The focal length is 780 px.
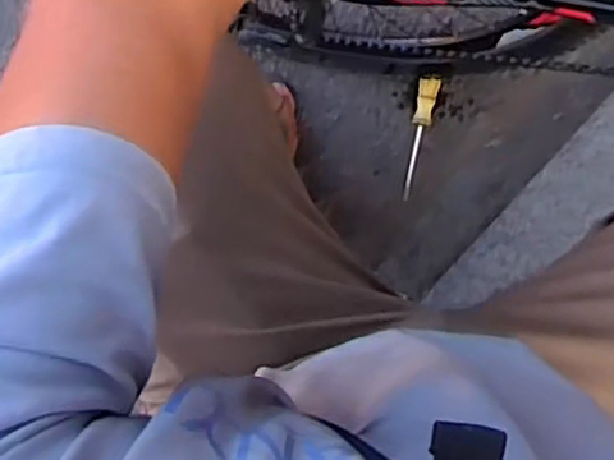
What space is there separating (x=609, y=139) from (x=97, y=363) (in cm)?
82.5

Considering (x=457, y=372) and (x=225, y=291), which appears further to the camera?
(x=225, y=291)

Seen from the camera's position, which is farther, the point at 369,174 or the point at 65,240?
the point at 369,174

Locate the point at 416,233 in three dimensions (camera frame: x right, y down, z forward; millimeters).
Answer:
(138, 4, 991)

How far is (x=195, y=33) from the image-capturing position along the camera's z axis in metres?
0.318

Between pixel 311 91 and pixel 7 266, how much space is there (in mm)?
780

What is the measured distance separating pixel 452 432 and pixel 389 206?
728 mm

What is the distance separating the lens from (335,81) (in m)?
1.004

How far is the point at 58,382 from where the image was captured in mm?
252

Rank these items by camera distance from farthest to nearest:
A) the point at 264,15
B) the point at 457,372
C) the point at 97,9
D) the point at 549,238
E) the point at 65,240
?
the point at 549,238 > the point at 264,15 > the point at 457,372 > the point at 97,9 > the point at 65,240

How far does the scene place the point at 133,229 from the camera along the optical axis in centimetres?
27.2

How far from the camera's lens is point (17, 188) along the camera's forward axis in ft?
0.888

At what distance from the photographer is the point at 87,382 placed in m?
0.261

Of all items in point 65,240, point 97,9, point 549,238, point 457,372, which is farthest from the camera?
point 549,238

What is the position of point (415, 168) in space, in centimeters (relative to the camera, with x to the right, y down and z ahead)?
(13.6, -7.8, 98.7)

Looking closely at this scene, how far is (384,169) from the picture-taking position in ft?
3.285

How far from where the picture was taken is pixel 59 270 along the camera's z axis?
257 mm

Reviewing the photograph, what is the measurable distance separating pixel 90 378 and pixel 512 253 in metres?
0.774

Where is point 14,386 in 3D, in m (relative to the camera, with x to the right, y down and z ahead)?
(-0.090, 0.048, 0.244)

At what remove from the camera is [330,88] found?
100.6cm

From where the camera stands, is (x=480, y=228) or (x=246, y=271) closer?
(x=246, y=271)

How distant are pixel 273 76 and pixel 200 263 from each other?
52.6 centimetres

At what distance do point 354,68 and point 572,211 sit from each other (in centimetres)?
32.5
